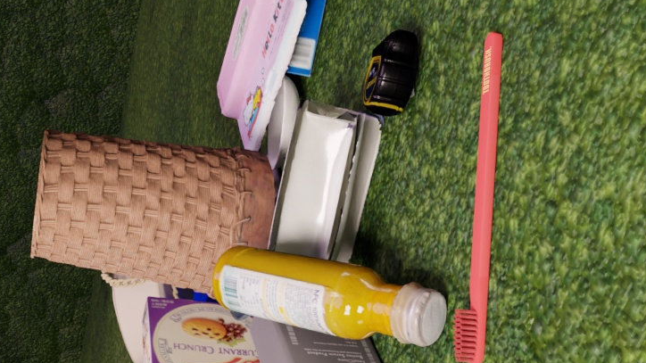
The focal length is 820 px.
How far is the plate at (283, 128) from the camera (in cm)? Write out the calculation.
Edges: (292, 80), (270, 168)
Physical size: about 9.8 cm
Size in the image = sqrt((292 - 270)^2 + (168 - 80)^2) = 91 px
Distance from the camera = focal length * physical size / size in the image = 820 * 9.8 / 91 = 88.3 cm
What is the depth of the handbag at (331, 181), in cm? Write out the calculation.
Edges: (344, 108), (306, 255)
Physical size: about 13.6 cm
Size in the image = sqrt((344 - 306)^2 + (255 - 108)^2) = 152 px
Distance from the camera = focal length * physical size / size in the image = 820 * 13.6 / 152 = 73.4 cm
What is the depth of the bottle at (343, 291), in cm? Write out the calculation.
Edges: (212, 274), (445, 320)
Physical size: about 17.3 cm
Size in the image = sqrt((445 - 212)^2 + (320 - 274)^2) = 237 px
Distance from the camera = focal length * physical size / size in the image = 820 * 17.3 / 237 = 59.9 cm
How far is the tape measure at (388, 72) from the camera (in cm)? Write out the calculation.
Edges: (403, 29), (382, 115)
Physical size: about 6.9 cm
Size in the image = sqrt((403 - 382)^2 + (115 - 29)^2) = 89 px
Distance from the camera = focal length * physical size / size in the image = 820 * 6.9 / 89 = 63.6 cm
